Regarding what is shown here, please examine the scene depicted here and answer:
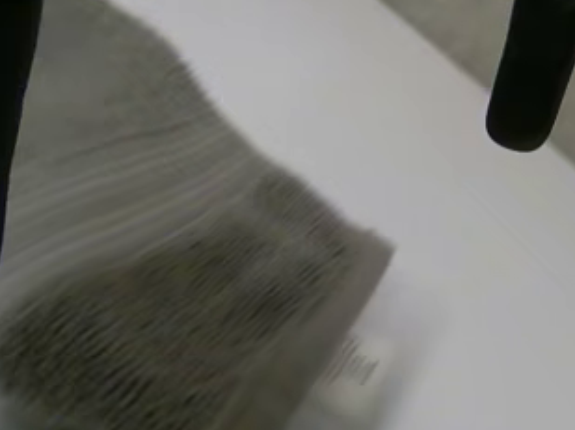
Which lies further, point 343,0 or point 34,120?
point 343,0

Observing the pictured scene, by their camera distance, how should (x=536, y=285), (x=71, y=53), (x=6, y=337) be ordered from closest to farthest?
(x=6, y=337)
(x=71, y=53)
(x=536, y=285)

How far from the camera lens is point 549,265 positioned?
45.6 cm

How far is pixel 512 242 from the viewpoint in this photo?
44.9 cm

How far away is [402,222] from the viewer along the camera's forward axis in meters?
0.389

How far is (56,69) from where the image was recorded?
317 mm

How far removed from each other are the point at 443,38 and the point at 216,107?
0.371 m

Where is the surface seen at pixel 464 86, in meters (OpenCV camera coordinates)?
(0.154, -0.111, 0.635)

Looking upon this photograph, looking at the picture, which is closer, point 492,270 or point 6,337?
point 6,337

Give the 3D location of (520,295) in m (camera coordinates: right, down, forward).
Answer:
(0.130, 0.045, 0.400)

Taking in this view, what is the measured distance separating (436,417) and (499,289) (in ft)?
0.417

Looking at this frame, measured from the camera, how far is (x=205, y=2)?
1.481ft

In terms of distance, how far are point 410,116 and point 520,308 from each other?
17.4cm

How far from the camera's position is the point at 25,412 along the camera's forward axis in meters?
0.199

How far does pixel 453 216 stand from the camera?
1.403 feet

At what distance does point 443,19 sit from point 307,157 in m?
0.342

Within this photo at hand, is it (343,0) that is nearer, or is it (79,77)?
(79,77)

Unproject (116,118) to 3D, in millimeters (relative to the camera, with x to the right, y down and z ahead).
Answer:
(-70, -40, 311)

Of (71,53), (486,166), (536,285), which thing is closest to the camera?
(71,53)

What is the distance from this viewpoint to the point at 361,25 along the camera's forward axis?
0.594 meters

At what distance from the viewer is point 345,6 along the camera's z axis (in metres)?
0.610

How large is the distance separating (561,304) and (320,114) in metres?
0.180

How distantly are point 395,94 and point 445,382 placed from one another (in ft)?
0.878
